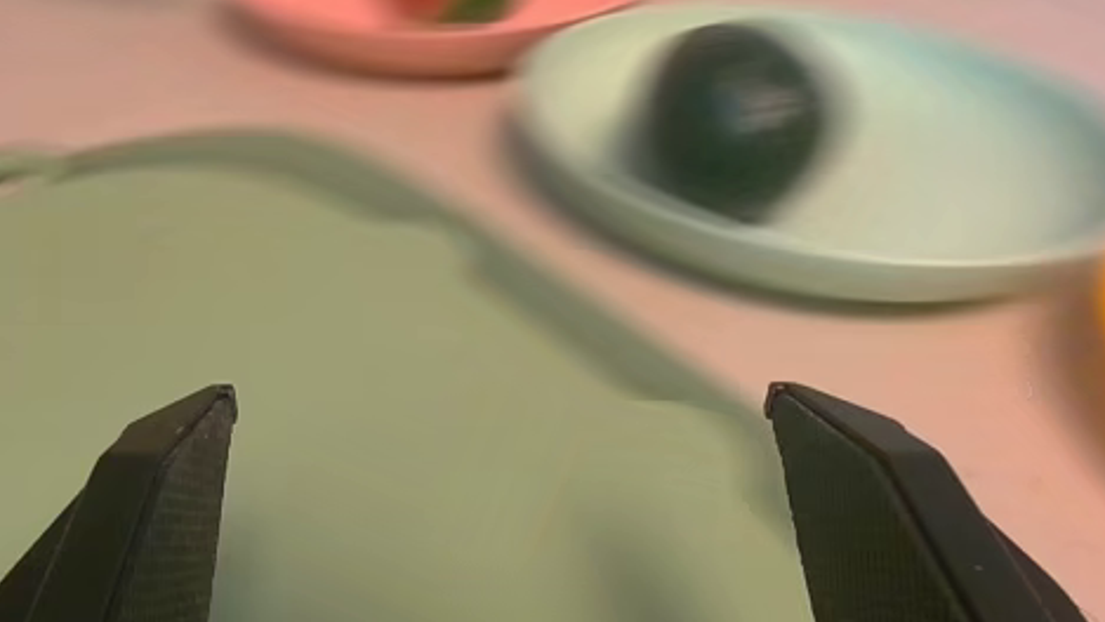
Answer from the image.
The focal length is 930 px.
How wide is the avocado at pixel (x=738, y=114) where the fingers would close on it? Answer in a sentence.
My estimate is 0.048 m.

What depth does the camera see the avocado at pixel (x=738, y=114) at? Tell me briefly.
Close to 0.242 m.

